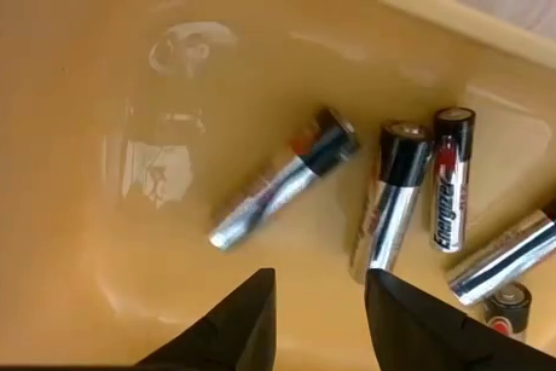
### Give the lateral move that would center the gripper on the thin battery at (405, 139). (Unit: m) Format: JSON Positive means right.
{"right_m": 0.024}

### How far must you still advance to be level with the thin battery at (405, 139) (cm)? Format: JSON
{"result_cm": 1.6}

